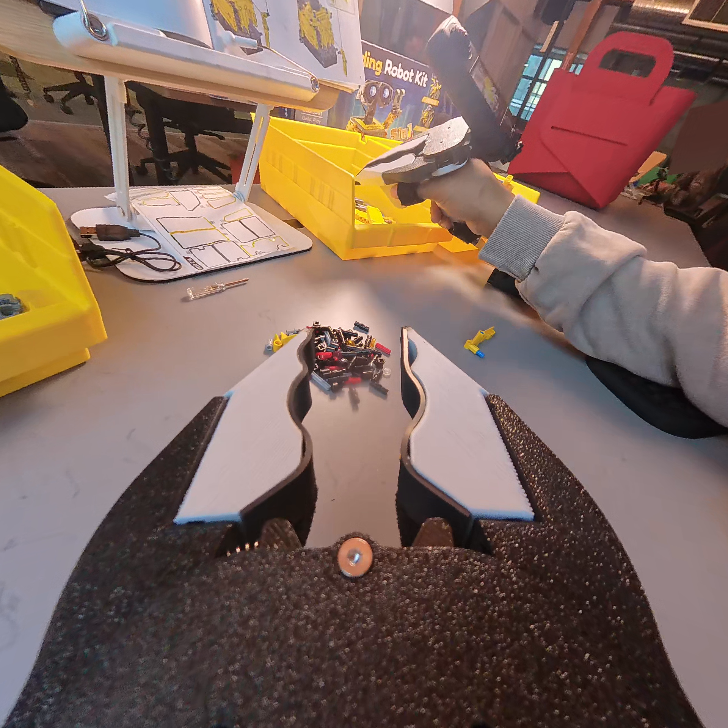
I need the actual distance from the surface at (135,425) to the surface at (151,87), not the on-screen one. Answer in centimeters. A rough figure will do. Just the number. 175
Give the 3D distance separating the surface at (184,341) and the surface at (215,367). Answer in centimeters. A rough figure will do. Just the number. 4
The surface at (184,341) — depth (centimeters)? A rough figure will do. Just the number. 24
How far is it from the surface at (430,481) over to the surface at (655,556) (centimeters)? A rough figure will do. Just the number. 25
